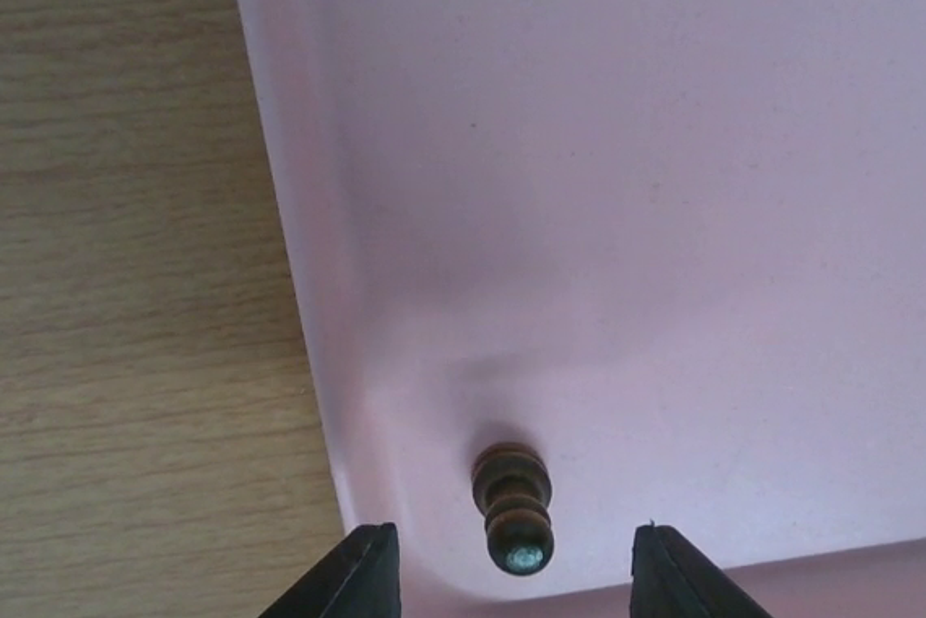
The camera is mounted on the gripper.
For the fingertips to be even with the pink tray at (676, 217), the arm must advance 4.3 cm.
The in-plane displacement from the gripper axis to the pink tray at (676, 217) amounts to 2.9 cm to the right and 4.2 cm up.
